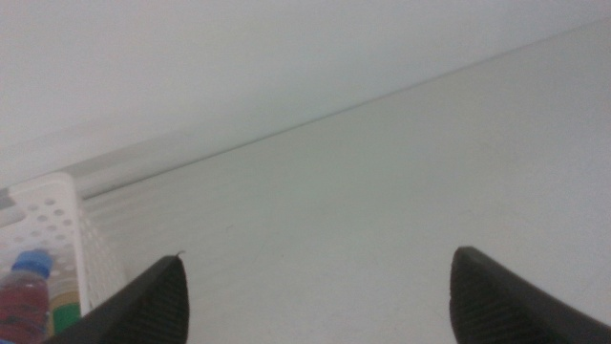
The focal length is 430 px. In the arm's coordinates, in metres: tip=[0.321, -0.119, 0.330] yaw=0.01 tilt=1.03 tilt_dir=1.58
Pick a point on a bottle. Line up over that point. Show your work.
Bottle: pixel (24, 290)
Going straight down, the gripper lands: below the picture
Offset right in the picture ≈ -0.263 m
Offset up in the picture ≈ 0.113 m
Picture right, in the arm's axes = (cos(yaw), sin(yaw)) = (cos(0.01), sin(0.01)) = (1.000, 0.010)
Picture up, in the arm's axes = (-sin(yaw), cos(yaw)) = (-0.010, 1.000)
Move = offset right × picture right + offset up × picture up = -0.263 × (1.000, 0.010) + 0.113 × (-0.010, 1.000) = (-0.264, 0.110) m
Target = tip + move = (0.321, -0.119) + (-0.264, 0.110) = (0.057, -0.009) m
Length of the move = √((-0.264)² + 0.110²) = 0.286 m
Lined up before the move (within 0.02 m)? 0.286 ≥ 0.02, so no
